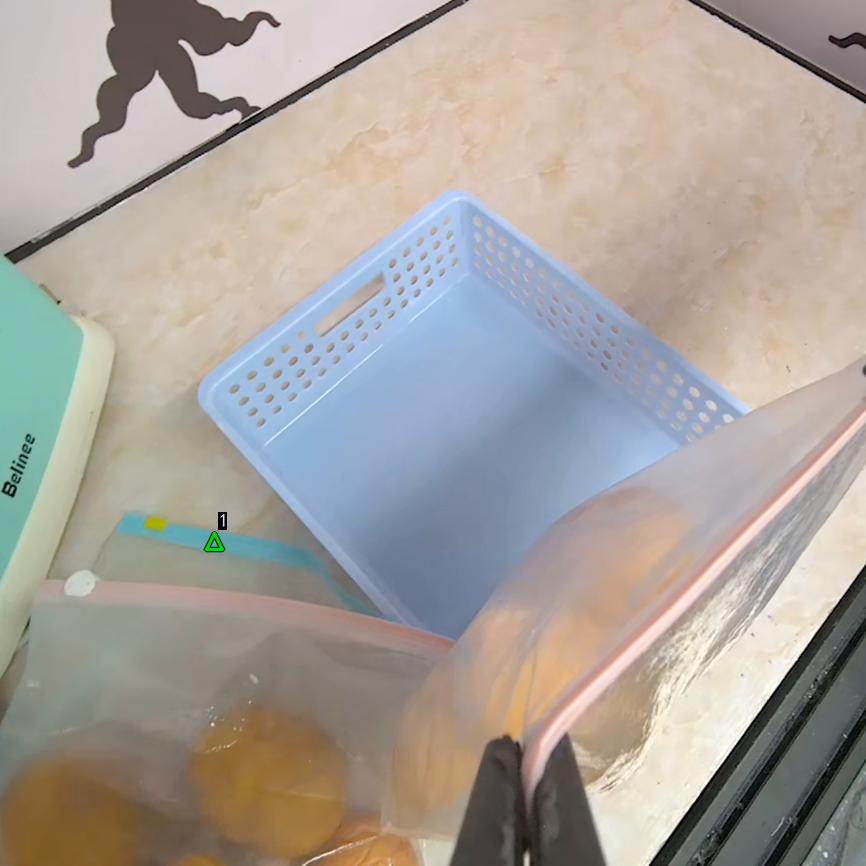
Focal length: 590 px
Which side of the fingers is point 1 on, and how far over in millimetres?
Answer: Measured sideways from the fingers, the position of point 1 is 222 millimetres left.
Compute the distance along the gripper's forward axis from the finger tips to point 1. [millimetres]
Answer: In the pointing direction, the distance still to close between the jaws and point 1 is 294 millimetres.
